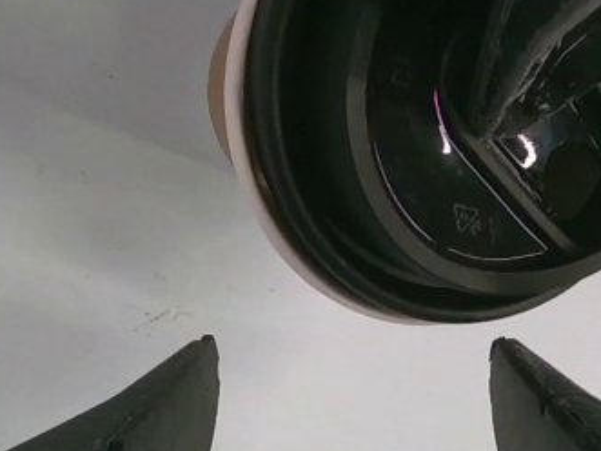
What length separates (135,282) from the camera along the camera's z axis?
0.219 meters

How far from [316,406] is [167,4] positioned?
137 mm

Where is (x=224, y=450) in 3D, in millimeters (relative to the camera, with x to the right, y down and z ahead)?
(-26, 76, 237)

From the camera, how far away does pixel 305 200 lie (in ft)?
0.412

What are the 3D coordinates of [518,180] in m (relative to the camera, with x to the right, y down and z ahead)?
(0.040, -0.008, 0.128)

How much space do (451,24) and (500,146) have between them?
23mm

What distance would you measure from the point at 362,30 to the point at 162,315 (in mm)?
135

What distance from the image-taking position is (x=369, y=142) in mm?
118

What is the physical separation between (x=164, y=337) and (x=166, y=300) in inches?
0.46

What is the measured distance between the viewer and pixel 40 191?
0.677 feet

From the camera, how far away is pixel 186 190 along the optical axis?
8.59 inches

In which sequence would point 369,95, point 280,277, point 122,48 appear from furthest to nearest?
point 280,277, point 122,48, point 369,95

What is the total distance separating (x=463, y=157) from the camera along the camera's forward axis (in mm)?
124

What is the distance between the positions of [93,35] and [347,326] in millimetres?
120

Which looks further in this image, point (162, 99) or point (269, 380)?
point (269, 380)

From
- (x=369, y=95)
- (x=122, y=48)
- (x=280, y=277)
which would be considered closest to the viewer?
(x=369, y=95)

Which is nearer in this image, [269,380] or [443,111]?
[443,111]

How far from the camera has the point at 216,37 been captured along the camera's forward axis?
213 millimetres

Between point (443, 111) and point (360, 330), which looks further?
point (360, 330)

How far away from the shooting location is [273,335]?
0.771 feet

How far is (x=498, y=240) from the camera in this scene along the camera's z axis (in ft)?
0.426

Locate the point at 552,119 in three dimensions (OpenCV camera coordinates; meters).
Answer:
(0.047, -0.020, 0.130)
